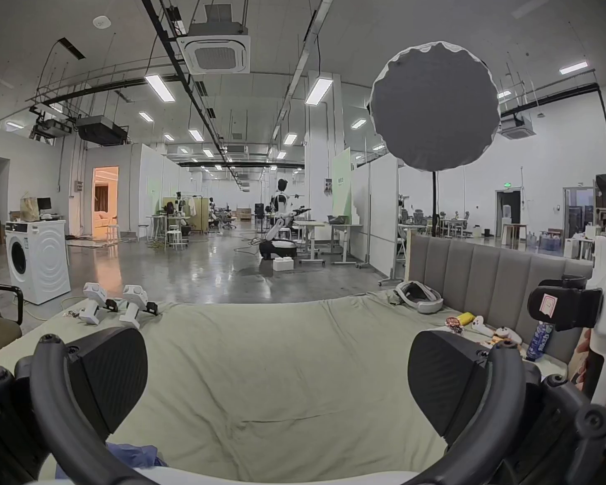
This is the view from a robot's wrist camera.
- please estimate depth for pixel (276, 321)
- That's 1.04 m.
- Estimate the distance from the camera to pixel (220, 44).
- It's about 2.29 m away.
- Of the two, pixel (442, 100) and pixel (130, 37), which one is farther back?
- Pixel (130, 37) is farther.
- Quick check: how far is pixel (442, 100) from pixel (220, 44)?
- It's about 2.98 m.
- From this vantage point, how far off is pixel (145, 110)?
- It's 5.68 m away.
- Range to pixel (246, 201)?
- It's 7.45 m away.
